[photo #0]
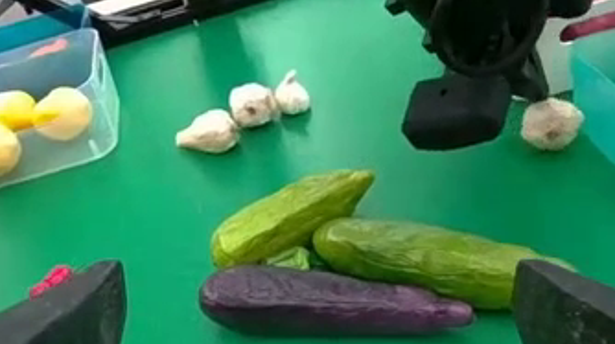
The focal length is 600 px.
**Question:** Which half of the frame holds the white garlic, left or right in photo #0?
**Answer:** left

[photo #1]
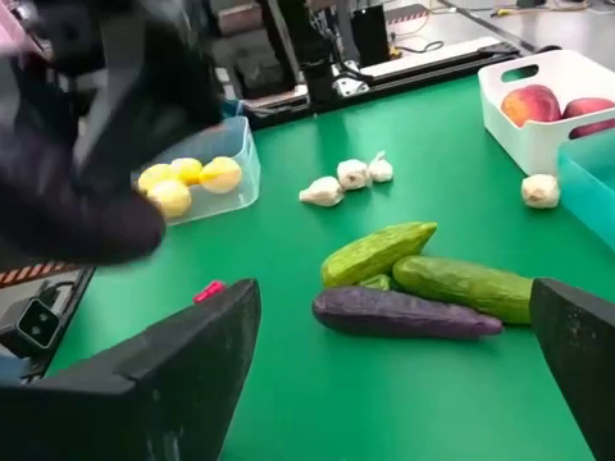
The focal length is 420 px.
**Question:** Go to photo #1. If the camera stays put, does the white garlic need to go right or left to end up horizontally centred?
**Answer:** left

